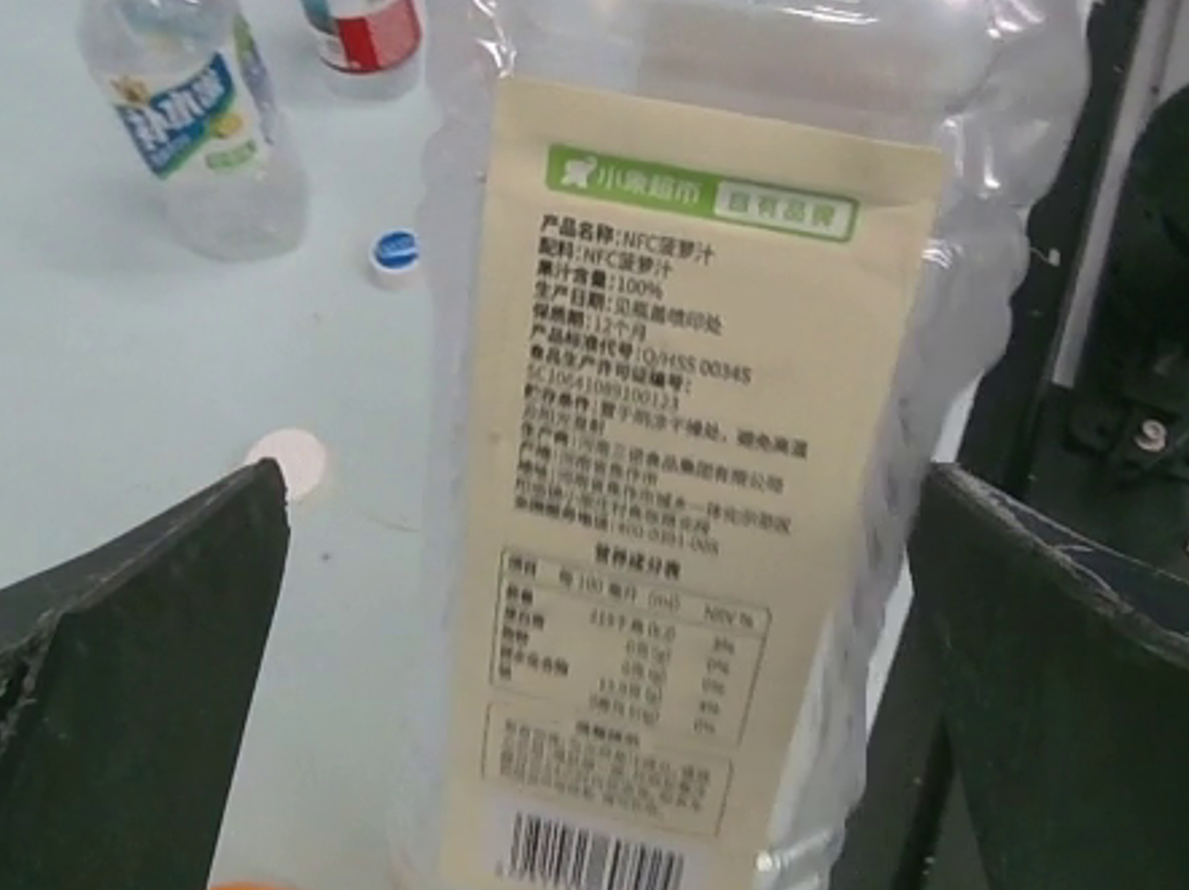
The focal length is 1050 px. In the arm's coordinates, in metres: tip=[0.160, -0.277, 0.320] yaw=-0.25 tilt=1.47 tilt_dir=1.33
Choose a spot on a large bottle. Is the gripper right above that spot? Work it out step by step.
Large bottle: pixel (733, 33)
Going straight down, the gripper lands at: (593, 487)
Error right in the picture ≈ 0.017 m
Error up in the picture ≈ 0.026 m
Picture right, in the arm's axes = (cos(yaw), sin(yaw)) = (cos(-0.25), sin(-0.25)) = (0.969, -0.247)
Picture up, in the arm's axes = (-sin(yaw), cos(yaw)) = (0.247, 0.969)
Move = error right × picture right + error up × picture up = 0.017 × (0.969, -0.247) + 0.026 × (0.247, 0.969) = (0.023, 0.021) m
New position = tip + move = (0.160, -0.277) + (0.023, 0.021) = (0.183, -0.256) m
Length of the move = √(0.023² + 0.021²) = 0.031 m
Lined up (within 0.02 m)? 0.031 ≥ 0.02, so no
